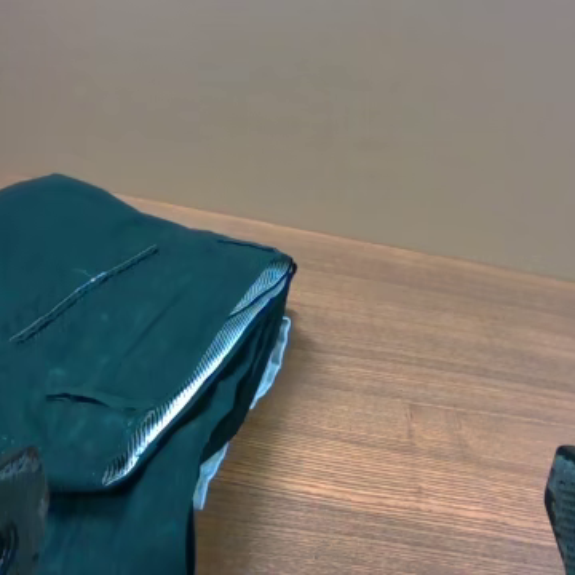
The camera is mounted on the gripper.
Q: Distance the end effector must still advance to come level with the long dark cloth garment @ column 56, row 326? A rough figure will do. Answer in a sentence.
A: The gripper's remaining advance to be level with the long dark cloth garment @ column 56, row 326 is 17 cm.
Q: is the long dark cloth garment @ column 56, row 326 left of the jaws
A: yes
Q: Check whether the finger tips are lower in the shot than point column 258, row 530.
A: No.
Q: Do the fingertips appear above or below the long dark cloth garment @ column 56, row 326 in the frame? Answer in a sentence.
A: The fingertips appear below the long dark cloth garment @ column 56, row 326 in the frame.
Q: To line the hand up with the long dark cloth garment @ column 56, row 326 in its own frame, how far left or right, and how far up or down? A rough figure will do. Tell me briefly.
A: You'd move 13 cm left and 7 cm down.
